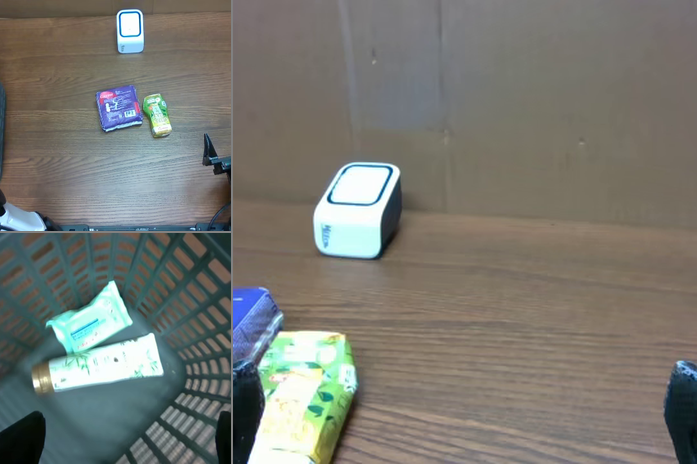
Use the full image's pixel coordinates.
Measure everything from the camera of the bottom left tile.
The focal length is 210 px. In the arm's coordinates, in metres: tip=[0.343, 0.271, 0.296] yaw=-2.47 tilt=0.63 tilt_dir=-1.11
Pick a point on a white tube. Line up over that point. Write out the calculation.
White tube: pixel (97, 363)
Where the gripper would land: (102, 392)
Offset right in the picture ≈ -0.011 m
Offset up in the picture ≈ 0.049 m
Picture right, in the arm's axes = (cos(yaw), sin(yaw)) = (cos(-2.47), sin(-2.47)) = (-0.783, -0.622)
Picture up, in the arm's axes = (-sin(yaw), cos(yaw)) = (0.622, -0.783)
Move = offset right * picture right + offset up * picture up = -0.011 * (-0.783, -0.622) + 0.049 * (0.622, -0.783) = (0.039, -0.032) m
Target = tip + move = (0.343, 0.271) + (0.039, -0.032) = (0.382, 0.239) m
Distance to move = sqrt(0.039^2 + (-0.032)^2) = 0.050 m
Lined up before the move (within 0.02 m)? 0.050 >= 0.02, so no
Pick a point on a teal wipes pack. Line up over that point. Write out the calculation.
Teal wipes pack: pixel (89, 326)
Where the gripper would land: (102, 392)
Offset right in the picture ≈ -0.026 m
Offset up in the picture ≈ 0.110 m
Picture right, in the arm's axes = (cos(yaw), sin(yaw)) = (cos(-2.47), sin(-2.47)) = (-0.783, -0.622)
Picture up, in the arm's axes = (-sin(yaw), cos(yaw)) = (0.622, -0.783)
Move = offset right * picture right + offset up * picture up = -0.026 * (-0.783, -0.622) + 0.110 * (0.622, -0.783) = (0.089, -0.070) m
Target = tip + move = (0.343, 0.271) + (0.089, -0.070) = (0.432, 0.201) m
Distance to move = sqrt(0.089^2 + (-0.070)^2) = 0.113 m
Lined up before the move (within 0.02 m)? 0.113 >= 0.02, so no
